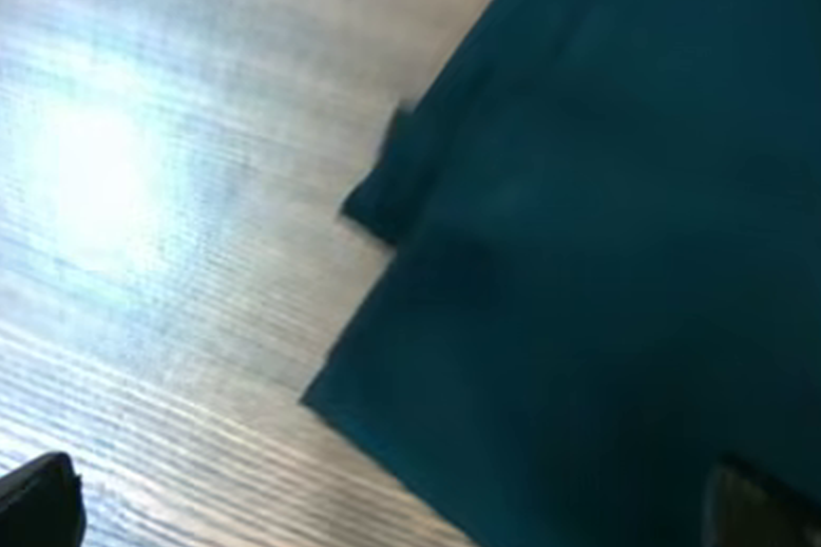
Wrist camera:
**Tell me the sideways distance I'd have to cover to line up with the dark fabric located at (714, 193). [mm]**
Approximately 91 mm right.

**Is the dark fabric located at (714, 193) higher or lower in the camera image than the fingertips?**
In the camera image, the dark fabric located at (714, 193) appears higher than the fingertips.

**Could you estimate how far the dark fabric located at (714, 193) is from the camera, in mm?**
Somewhere near 196 mm.

